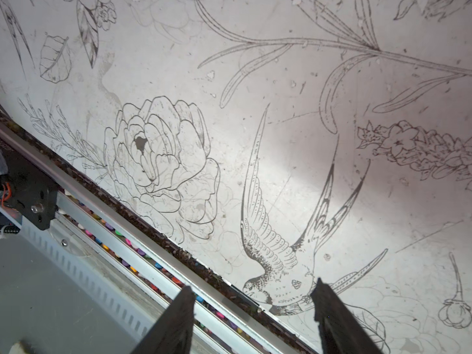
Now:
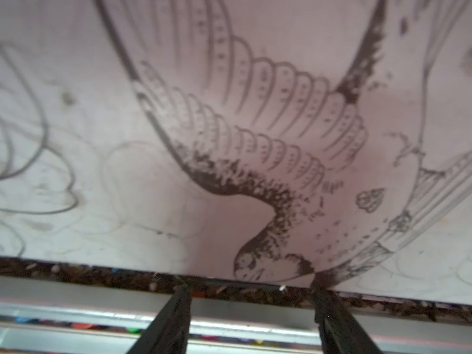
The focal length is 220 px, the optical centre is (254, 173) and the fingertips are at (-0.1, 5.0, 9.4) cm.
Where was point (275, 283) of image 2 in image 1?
[256, 301]
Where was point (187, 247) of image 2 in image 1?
[232, 269]
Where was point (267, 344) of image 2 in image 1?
[241, 335]
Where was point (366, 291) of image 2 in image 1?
[290, 326]
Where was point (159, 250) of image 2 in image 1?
[222, 265]
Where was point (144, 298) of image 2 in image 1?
[203, 282]
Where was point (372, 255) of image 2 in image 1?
[295, 308]
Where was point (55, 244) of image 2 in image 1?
[192, 246]
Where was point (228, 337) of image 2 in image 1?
[228, 319]
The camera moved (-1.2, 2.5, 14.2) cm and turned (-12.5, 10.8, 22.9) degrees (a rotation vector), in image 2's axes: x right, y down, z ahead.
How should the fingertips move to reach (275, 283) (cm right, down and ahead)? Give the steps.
Same point in image 1: (256, 301)
Lens distortion: small, but non-square pixels can throw off triangulation
Depth ≈ 8.5 cm
Right of the camera ≈ 0.8 cm
Down from the camera ≈ 4.0 cm
From the fingertips = (right, down, depth) - fingertips = (0.8, 4.0, 8.5) - (-0.1, 5.0, 9.4) = (0.9, -1.0, -0.9) cm
Is that point where the fingertips would close? maybe
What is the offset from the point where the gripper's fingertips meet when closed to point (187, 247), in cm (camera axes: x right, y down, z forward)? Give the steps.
Same point in image 1: (232, 269)
Lens distortion: small, but non-square pixels can throw off triangulation
Depth ≈ 7.5 cm
Right of the camera = (x - centre x) × depth / focal length = (187 - 254) × 7.5 / 220 = -2.3 cm
Down from the camera = (y - centre y) × depth / focal length = (247 - 173) × 7.5 / 220 = 2.5 cm
From the fingertips = (right, down, depth) - fingertips = (-2.3, 2.5, 7.5) - (-0.1, 5.0, 9.4) = (-2.2, -2.5, -1.9) cm
Is that point where the fingertips would close? no
